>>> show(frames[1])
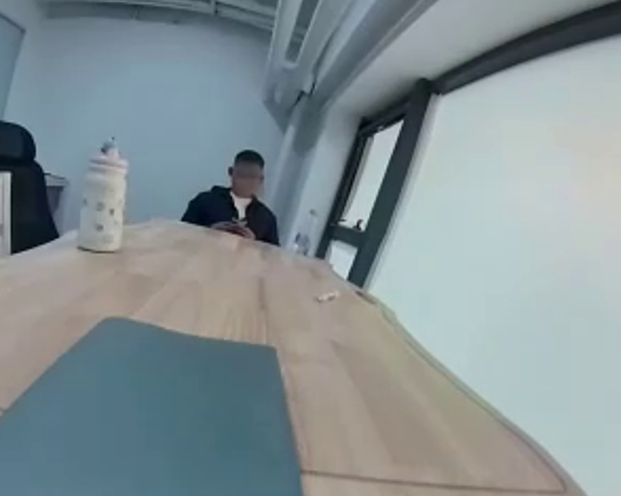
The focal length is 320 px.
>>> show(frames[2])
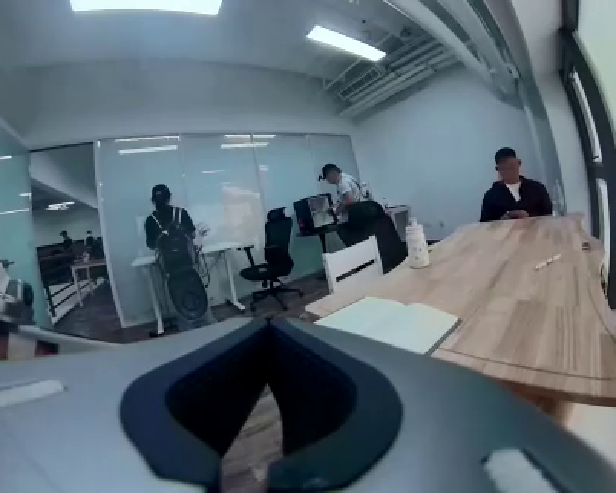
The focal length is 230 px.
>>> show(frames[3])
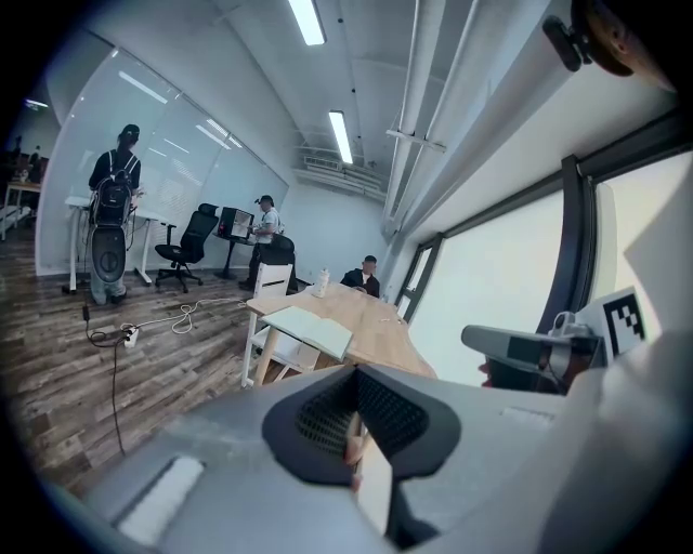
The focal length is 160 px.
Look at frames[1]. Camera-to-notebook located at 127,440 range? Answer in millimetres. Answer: ~114 mm
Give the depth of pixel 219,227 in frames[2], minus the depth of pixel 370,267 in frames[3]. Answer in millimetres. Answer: 624 mm
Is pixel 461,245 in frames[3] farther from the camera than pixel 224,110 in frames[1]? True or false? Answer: False
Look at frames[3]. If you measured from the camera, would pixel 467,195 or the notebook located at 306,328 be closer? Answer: The notebook located at 306,328
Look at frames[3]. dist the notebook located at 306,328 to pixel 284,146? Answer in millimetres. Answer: ~4051 mm
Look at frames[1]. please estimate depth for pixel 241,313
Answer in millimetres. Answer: ~403 mm
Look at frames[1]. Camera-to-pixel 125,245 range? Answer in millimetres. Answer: ~614 mm
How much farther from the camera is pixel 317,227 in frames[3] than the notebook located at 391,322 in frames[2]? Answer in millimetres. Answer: 3404 mm
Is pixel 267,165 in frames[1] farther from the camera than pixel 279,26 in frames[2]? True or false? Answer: True
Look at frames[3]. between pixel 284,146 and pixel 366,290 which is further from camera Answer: Pixel 284,146
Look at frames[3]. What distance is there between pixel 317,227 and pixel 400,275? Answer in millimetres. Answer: ~2388 mm
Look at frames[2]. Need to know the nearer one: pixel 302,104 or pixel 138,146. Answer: Pixel 138,146
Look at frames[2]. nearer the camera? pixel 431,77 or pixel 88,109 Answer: Pixel 88,109
